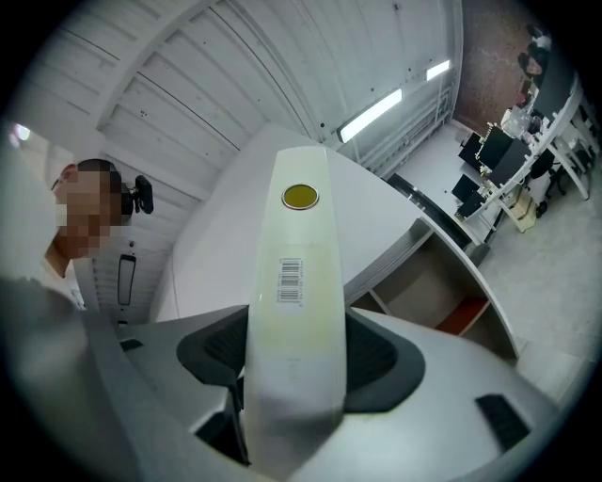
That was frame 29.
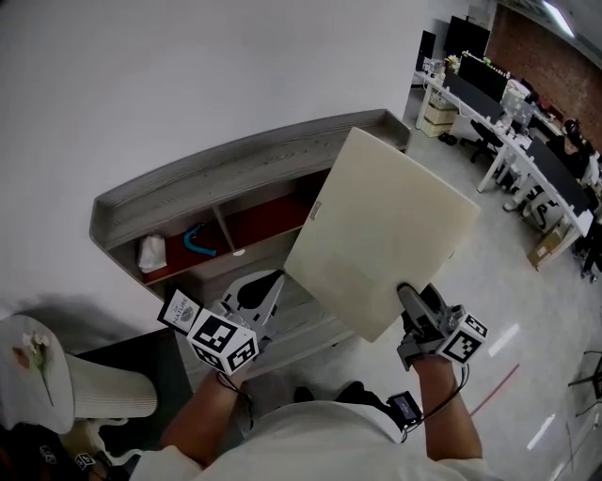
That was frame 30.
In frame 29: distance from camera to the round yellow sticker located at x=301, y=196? 110 mm
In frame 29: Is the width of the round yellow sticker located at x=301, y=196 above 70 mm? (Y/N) N
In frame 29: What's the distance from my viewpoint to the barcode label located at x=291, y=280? 89 mm
